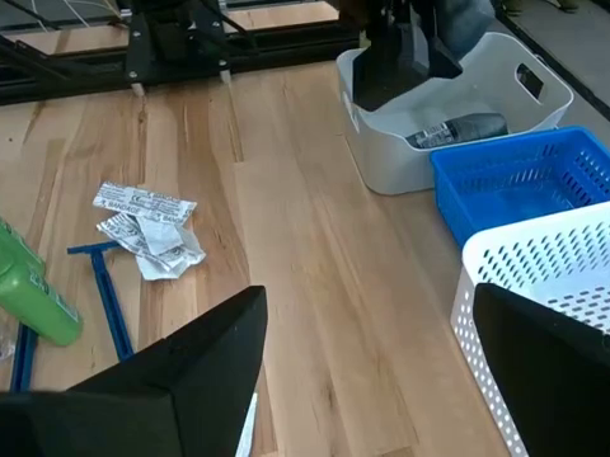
What's the camera's distance to the surface at (221, 385)?
(A) 76 mm (B) 39 mm
A
Work out how far the surface at (104, 154) is from the camera's viewpoint.
(A) 296 mm (B) 700 mm (C) 455 mm (D) 1077 mm
C
Along the viewing direction, how far away is the surface at (249, 292)?
(A) 17 mm (B) 100 mm (C) 55 mm (D) 30 mm
B
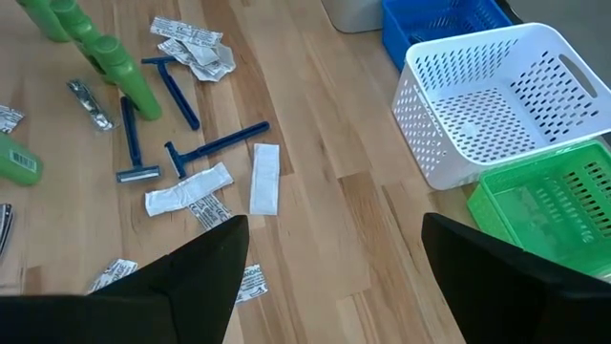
What's the camera's distance to the surface at (444, 320)?
(A) 290 mm (B) 86 mm (C) 46 mm (D) 158 mm
A
Work out how far the surface at (302, 222) is from the camera's viewpoint.
(A) 668 mm (B) 155 mm (C) 322 mm (D) 75 mm
C
Along the viewing direction, how far away is the surface at (361, 140)?
(A) 174 mm (B) 370 mm (C) 783 mm
B
